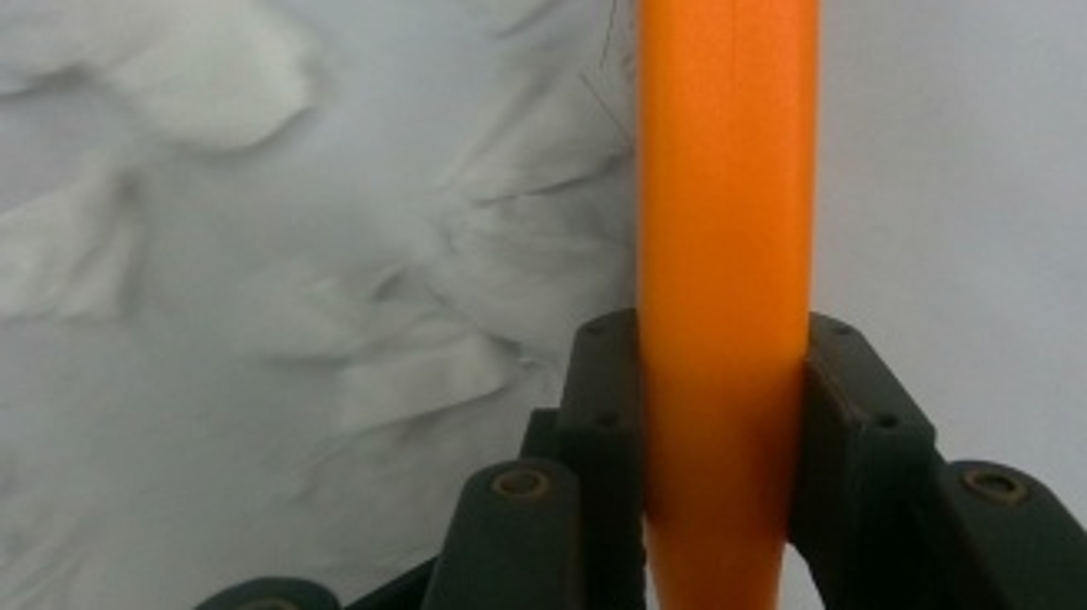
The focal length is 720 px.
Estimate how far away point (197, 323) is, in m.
0.152
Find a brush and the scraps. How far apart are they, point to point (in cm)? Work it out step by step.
Brush: pixel (727, 183), depth ≈ 8.6 cm
Scraps: pixel (127, 48), depth ≈ 14.2 cm
Gap across the image ≈ 11.9 cm
Depth gap = 14.2 - 8.6 = 5.6 cm
Straight-line distance = √(gap across the image² + depth gap²) = √(11.9² + 5.6²) = 13.2 cm
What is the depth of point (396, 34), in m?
0.157
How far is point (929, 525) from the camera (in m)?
0.071
